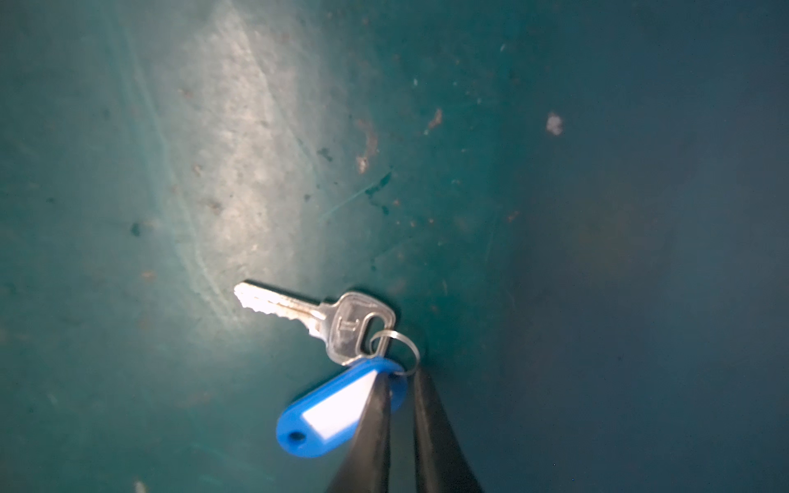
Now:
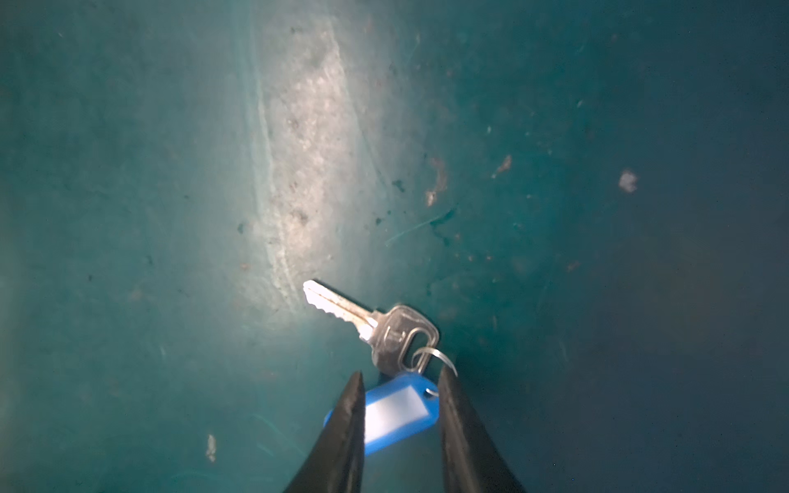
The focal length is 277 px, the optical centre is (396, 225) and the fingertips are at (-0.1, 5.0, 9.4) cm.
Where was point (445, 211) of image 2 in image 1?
[380, 176]
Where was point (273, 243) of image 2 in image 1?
[182, 241]
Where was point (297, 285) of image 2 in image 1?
[221, 286]
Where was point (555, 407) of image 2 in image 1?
[511, 358]
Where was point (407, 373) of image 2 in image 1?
[366, 359]
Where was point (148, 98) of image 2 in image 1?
out of view
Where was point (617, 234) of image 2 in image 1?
[549, 179]
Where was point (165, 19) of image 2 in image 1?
out of view
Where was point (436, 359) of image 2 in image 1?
[396, 341]
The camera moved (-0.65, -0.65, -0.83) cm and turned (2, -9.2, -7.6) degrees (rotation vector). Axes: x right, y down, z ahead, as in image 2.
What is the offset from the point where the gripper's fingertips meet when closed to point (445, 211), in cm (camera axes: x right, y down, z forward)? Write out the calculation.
In image 1: (380, 176)
Lens distortion: small
With the camera's turn undone = (380, 176) rotated by (-2, 9.2, 7.6) degrees = (430, 187)
Shift in y = 187 - 211 = -24 px
Pixels from centre = 187 - 225 = -38 px
Depth = (focal length · move down - pixels from centre · move ahead) / shift = (277 · (-0.65) - (-38) · (-0.83)) / (-24) = (-180.05 - 31.54) / (-24) = -211.59 / (-24) = 8.8 cm
Right of the camera = (x - centre x) · depth / focal length = (445 - 396) · 8.8 / 277 = 1.6 cm
Down from the camera = (y - centre y) · depth / focal length = (211 - 225) · 8.8 / 277 = -0.4 cm
Offset = (right, down, depth) - fingertips = (1.6, -0.4, 8.8) - (-0.1, 5.0, 9.4) = (1.7, -5.4, -0.6) cm
Is that point where the fingertips would close? no
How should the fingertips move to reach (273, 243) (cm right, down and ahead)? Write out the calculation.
In image 1: (182, 241)
Lens distortion: small
With the camera's turn undone = (182, 241) rotated by (-2, 9.2, 7.6) degrees = (245, 226)
Shift in x = 245 - 273 = -28 px
Pixels from centre = 245 - 396 = -151 px
Depth = (focal length · move right - pixels from centre · move ahead) / shift = (277 · (-0.65) - (-151) · (-0.83)) / (-28) = (-180.05 - 125.33) / (-28) = -305.38 / (-28) = 10.9 cm
Right of the camera = (x - centre x) · depth / focal length = (273 - 396) · 10.9 / 277 = -4.8 cm
Down from the camera = (y - centre y) · depth / focal length = (243 - 225) · 10.9 / 277 = 0.7 cm
Offset = (right, down, depth) - fingertips = (-4.8, 0.7, 10.9) - (-0.1, 5.0, 9.4) = (-4.7, -4.3, 1.5) cm
Is that point where the fingertips would close? no
